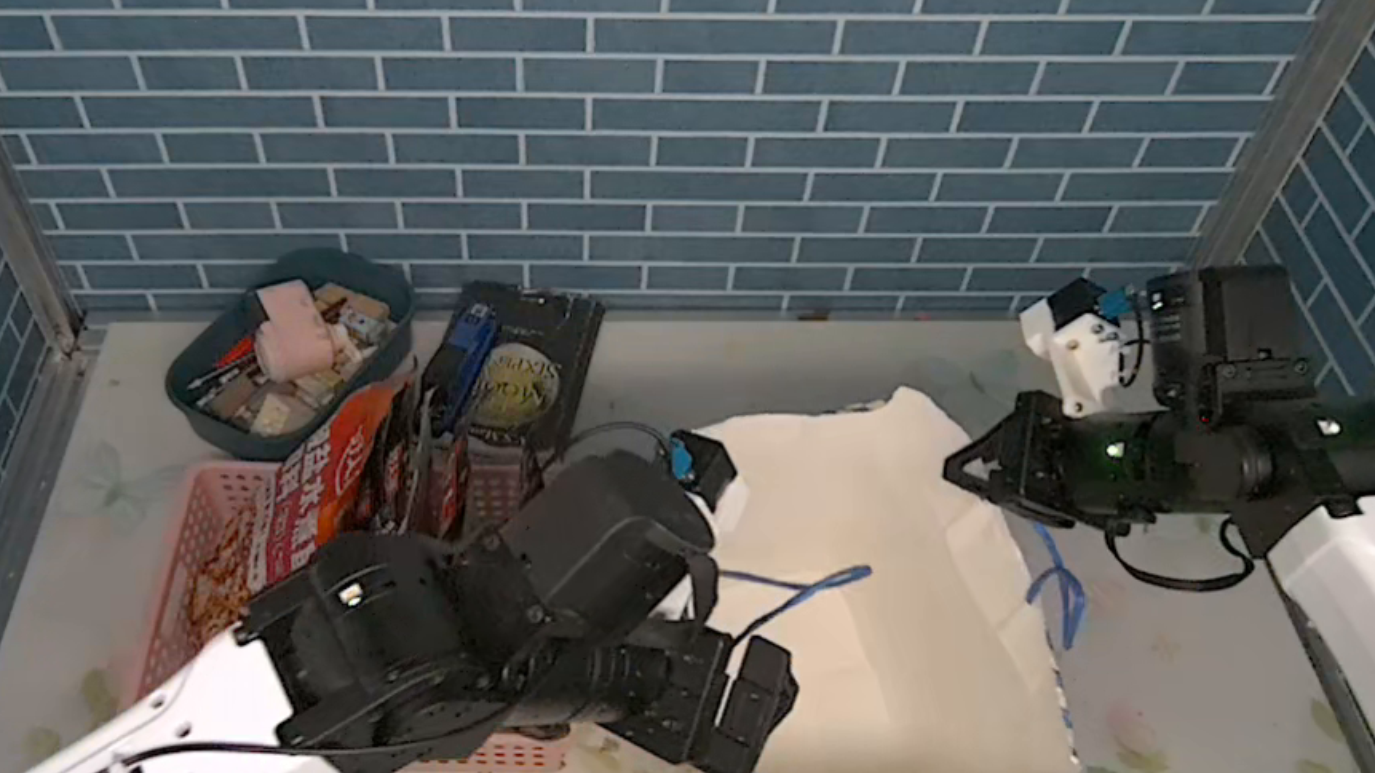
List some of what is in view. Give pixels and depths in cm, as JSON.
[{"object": "dark teal plastic bin", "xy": [230, 384], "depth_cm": 114.3}]
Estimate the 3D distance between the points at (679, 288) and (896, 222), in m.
0.231
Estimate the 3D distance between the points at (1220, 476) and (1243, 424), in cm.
2.6
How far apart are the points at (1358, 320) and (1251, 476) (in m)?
0.611
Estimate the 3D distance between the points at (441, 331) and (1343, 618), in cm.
86.5
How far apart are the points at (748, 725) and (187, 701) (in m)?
0.257
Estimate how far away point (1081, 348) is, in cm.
70.9
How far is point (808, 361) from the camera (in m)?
1.217
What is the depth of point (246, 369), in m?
1.144
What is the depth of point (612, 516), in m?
0.434
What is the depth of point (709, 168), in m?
1.129
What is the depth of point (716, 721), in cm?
55.3
